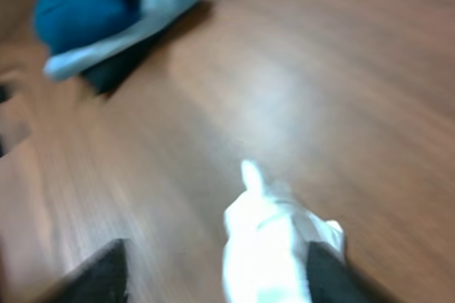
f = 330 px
Quick one: lateral offset from the jaws to the dark garment at column 88, row 9? Tell me briefly.
Close to 179 mm to the left.
Tell me the sideways distance I'd have to cover to line up with the white fabric at column 273, row 228. Tell me briefly.
I'd say 39 mm to the right.
How far is the dark garment at column 88, row 9 from where the picture was taken? Tell me briefly.
It's 419 mm away.
how far ahead along the gripper direction is the white fabric at column 273, row 228
Tell me briefly.
Approximately 142 mm.
